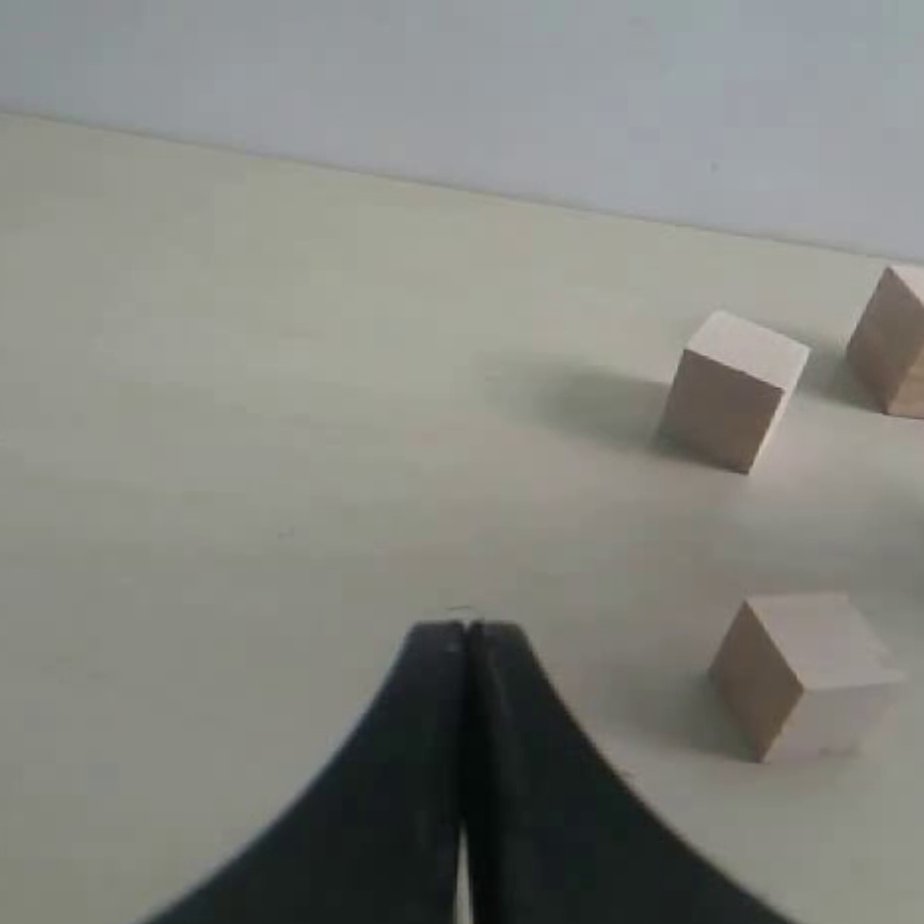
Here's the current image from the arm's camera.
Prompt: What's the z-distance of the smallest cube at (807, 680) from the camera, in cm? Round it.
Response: 31

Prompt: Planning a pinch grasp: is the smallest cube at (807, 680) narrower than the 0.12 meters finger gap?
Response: Yes

